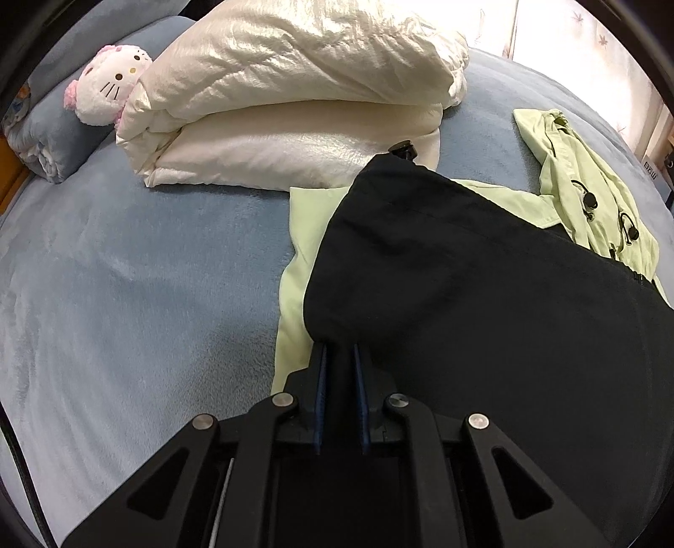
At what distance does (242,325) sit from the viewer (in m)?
0.130

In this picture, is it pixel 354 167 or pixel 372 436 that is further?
pixel 354 167

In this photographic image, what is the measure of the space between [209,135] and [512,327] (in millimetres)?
221

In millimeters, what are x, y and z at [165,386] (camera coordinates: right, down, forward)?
(-91, 54, 110)

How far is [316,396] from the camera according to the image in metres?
0.079

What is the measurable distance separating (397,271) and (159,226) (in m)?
0.178

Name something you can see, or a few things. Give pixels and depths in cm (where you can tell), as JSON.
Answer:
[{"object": "green garment", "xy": [590, 198]}, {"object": "white quilt", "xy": [295, 106], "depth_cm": 12.7}, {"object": "black garment", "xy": [485, 274], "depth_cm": 12.3}]

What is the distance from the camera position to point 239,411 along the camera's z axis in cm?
10.9

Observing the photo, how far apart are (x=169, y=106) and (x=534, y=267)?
0.250m

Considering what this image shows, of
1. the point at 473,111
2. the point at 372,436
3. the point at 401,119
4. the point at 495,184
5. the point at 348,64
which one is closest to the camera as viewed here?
the point at 372,436

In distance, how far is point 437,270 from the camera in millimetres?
123

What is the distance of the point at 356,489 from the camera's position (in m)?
0.081

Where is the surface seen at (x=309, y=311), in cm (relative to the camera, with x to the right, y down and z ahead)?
(-1.2, 1.2, 11.7)

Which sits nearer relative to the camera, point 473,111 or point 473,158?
point 473,158

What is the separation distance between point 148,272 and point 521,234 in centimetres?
24.8

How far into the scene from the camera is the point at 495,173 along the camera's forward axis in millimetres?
184

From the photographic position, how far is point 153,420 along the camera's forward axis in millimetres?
100

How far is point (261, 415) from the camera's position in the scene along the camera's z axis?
0.069 m
